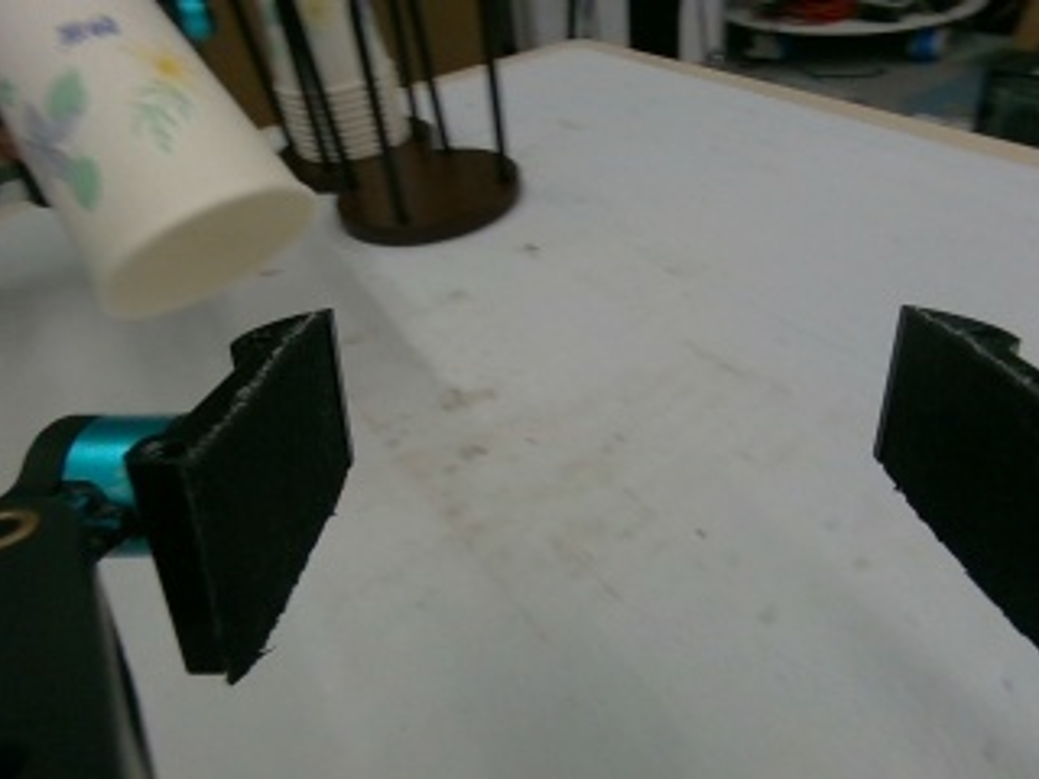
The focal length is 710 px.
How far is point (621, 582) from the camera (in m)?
0.199
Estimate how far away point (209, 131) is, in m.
0.193
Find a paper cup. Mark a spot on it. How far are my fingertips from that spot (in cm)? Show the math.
Where the fingertips would meet: at (613, 430), depth ≈ 11.2 cm
Paper cup: at (176, 199), depth ≈ 18.2 cm
Ahead = object depth - fingertip depth = 18.2 - 11.2 = 7.0 cm
Right of the fingertips ≈ -10.7 cm
Down from the fingertips ≈ -5.5 cm
Straight-line distance = √(ahead² + right² + down²) = √(7.0² + (-10.7)² + (-5.5)²) = 13.9 cm
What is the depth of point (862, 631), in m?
0.180
